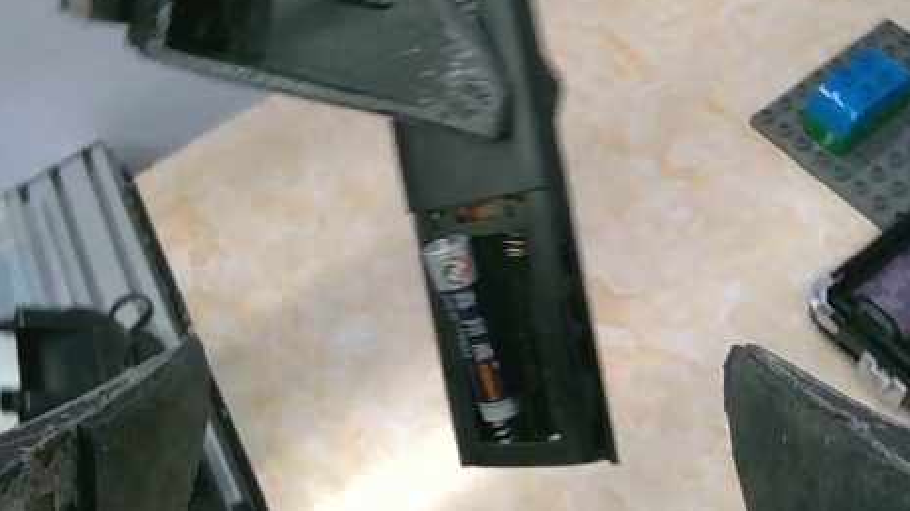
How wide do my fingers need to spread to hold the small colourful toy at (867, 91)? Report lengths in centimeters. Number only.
4.4
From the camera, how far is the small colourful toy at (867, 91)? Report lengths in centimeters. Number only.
52.3
